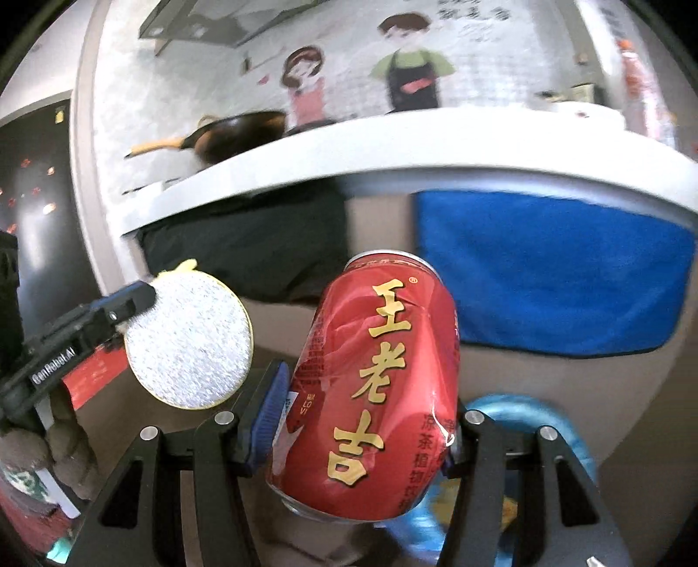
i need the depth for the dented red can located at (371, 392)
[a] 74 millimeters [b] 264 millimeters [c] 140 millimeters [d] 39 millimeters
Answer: [a]
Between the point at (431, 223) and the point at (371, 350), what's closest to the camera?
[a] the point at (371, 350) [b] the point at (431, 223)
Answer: [a]
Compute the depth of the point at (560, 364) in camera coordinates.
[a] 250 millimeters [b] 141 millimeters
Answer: [a]
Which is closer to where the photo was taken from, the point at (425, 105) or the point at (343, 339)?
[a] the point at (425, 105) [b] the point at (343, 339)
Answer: [b]
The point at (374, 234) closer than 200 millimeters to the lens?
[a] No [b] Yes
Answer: [a]
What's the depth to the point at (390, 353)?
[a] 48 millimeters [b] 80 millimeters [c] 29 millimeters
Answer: [b]
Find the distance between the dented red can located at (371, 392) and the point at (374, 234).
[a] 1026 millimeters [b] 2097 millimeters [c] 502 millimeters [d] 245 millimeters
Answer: [d]
